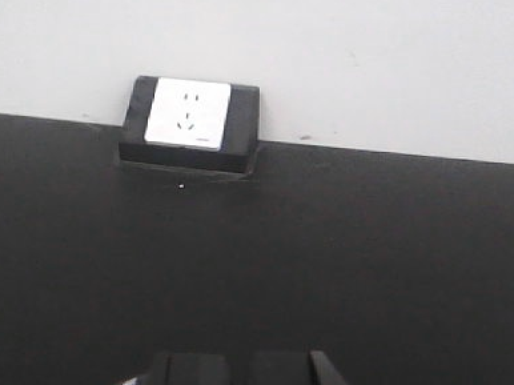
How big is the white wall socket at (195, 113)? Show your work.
True span ≈ 8.5 cm
Edge pixels: (150, 108), (225, 117)
Span in pixels = √((225 − 150)² + (117 − 108)²) = 76 px
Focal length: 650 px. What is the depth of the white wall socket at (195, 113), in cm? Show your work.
Depth = focal length × true span / span in pixels = 650 × 8.5 / 76 = 72.7 cm
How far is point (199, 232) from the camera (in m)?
0.611
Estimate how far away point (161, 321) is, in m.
0.504
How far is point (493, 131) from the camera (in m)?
0.727
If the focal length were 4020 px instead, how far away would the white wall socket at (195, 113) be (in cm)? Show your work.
Depth = focal length × true span / span in pixels = 4020 × 8.5 / 76 = 449.6 cm
